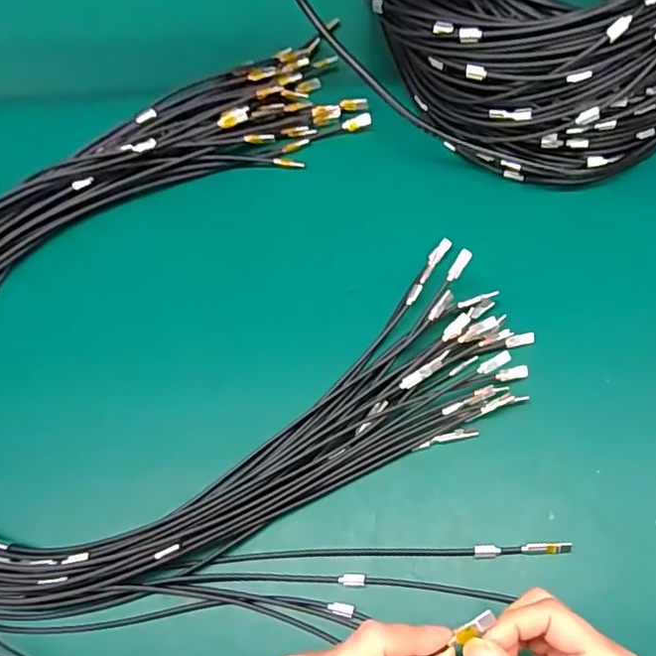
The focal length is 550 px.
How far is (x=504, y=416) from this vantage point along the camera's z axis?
374 mm

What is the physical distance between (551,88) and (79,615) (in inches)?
19.54

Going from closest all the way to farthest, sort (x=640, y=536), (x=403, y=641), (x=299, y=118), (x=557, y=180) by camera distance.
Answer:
(x=403, y=641)
(x=640, y=536)
(x=557, y=180)
(x=299, y=118)

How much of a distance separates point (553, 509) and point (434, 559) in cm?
8.8

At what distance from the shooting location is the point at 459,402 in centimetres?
38.2

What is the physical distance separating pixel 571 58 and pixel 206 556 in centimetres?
42.5

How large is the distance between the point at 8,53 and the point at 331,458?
566mm

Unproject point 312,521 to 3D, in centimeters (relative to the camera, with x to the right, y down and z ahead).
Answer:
(-0.8, 13.5, 36.8)

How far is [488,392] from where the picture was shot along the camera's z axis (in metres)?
0.38

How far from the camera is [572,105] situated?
42.6 cm

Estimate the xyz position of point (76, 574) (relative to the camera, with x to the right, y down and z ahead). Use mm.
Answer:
(-156, 161, 364)

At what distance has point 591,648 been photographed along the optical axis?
8.00 inches

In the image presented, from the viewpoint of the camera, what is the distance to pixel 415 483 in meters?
0.37

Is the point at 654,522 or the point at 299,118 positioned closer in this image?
the point at 654,522

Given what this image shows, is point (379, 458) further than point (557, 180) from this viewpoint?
No

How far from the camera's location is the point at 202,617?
13.96 inches

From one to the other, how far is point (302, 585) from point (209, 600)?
0.06 meters

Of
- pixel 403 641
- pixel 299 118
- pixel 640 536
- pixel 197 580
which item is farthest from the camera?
pixel 299 118

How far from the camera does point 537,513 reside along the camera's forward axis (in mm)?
339

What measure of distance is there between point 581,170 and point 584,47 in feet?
0.30

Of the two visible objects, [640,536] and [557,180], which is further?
[557,180]

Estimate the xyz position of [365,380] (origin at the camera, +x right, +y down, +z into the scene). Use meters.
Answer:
(0.031, 0.041, 0.400)

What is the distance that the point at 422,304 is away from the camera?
0.42 m
